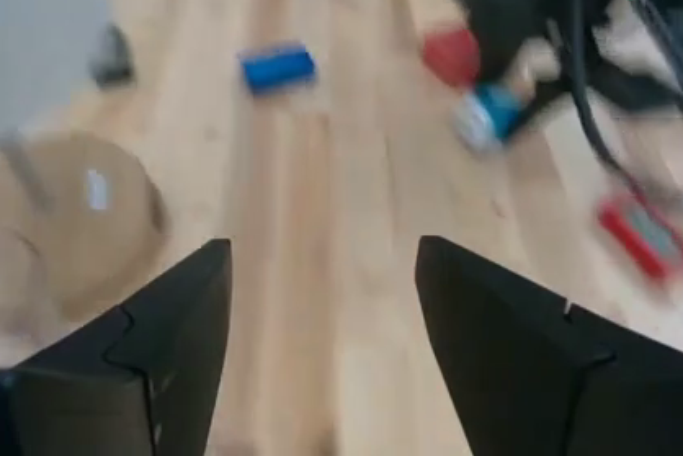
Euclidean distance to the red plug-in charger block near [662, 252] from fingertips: 0.35m
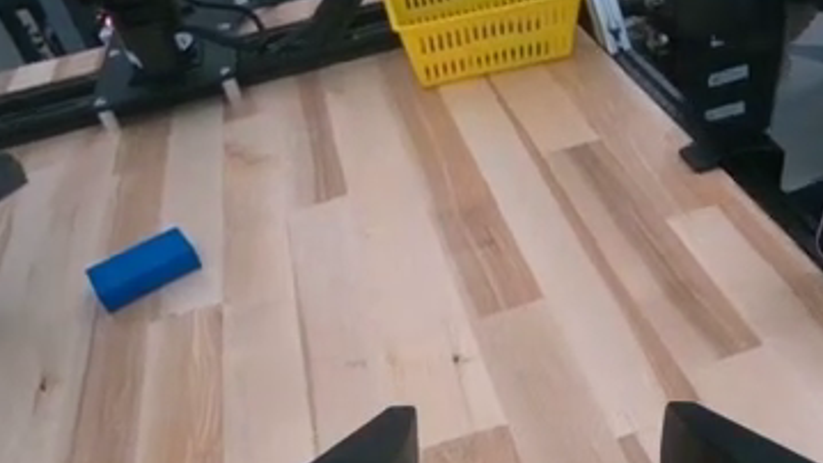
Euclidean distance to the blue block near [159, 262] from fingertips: 0.41m
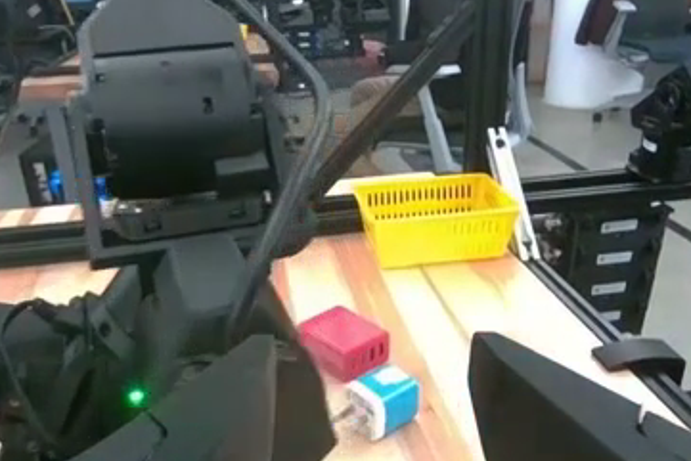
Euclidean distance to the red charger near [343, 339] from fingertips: 0.36m
